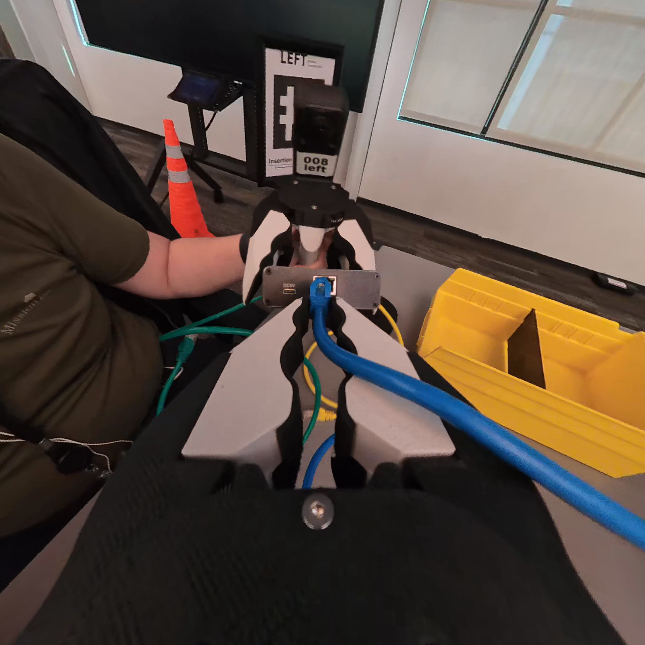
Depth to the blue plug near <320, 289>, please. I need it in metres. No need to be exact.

0.15 m

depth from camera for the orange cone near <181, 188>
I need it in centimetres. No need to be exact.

157 cm

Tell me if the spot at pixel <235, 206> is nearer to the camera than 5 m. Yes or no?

yes

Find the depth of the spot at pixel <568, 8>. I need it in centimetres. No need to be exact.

169 cm

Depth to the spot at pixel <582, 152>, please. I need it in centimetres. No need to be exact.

202 cm

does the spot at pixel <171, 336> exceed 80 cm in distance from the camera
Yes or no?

no

